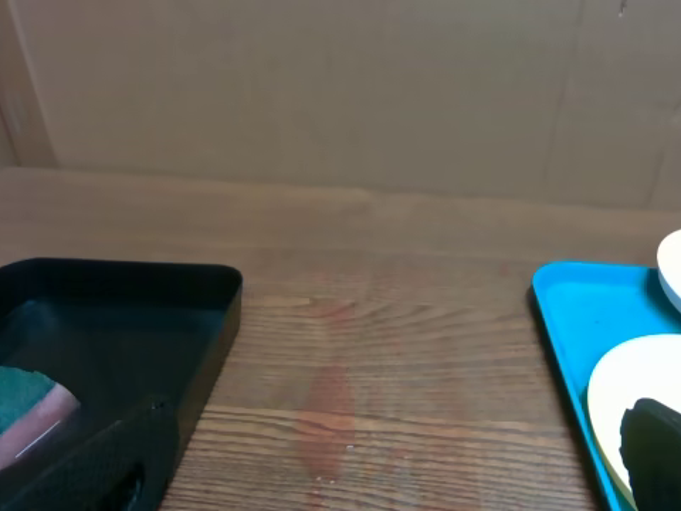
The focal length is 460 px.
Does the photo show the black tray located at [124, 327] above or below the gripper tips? above
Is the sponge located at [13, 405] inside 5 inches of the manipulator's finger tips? no
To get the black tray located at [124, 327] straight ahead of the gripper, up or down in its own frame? down
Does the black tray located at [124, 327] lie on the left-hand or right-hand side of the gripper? left
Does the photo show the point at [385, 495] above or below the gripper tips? below
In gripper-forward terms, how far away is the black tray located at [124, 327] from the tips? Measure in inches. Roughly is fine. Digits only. 9
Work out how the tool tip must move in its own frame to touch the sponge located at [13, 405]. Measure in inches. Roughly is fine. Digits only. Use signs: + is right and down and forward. (-9, 4, 5)
